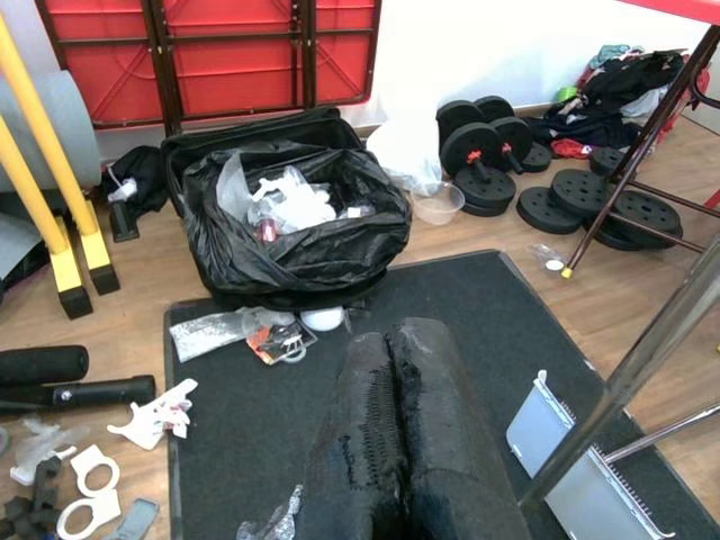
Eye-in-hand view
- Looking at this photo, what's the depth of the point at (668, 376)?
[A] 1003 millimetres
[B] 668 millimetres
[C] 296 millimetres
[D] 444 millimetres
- A
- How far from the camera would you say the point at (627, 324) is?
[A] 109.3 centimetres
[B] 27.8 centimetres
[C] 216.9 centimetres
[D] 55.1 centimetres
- A
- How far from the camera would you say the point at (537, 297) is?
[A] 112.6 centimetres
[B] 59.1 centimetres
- A
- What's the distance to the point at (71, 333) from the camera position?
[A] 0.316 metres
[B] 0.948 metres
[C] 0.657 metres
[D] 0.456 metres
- B
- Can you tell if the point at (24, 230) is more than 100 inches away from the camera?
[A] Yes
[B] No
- B
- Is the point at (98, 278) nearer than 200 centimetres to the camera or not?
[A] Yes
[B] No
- A
